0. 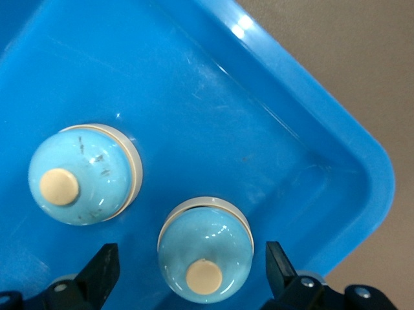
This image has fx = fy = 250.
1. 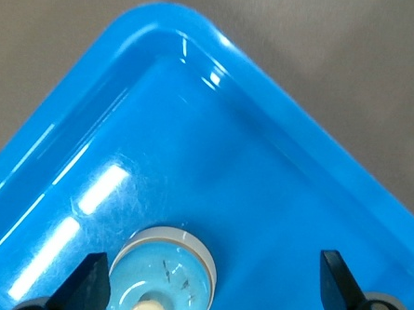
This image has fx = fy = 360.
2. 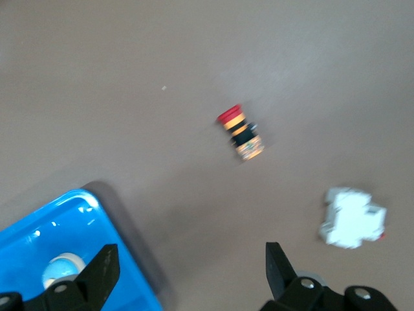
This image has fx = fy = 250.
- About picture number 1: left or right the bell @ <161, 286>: left
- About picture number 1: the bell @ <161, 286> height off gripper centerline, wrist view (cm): down 2.9
